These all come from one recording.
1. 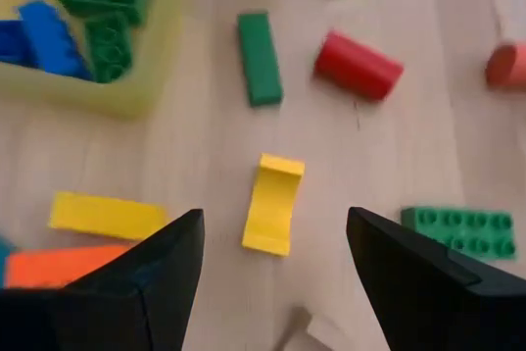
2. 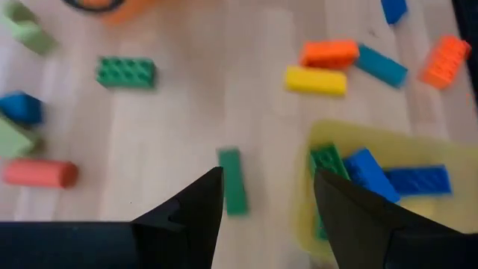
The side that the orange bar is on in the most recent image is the left.
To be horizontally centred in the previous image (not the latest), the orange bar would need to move left.
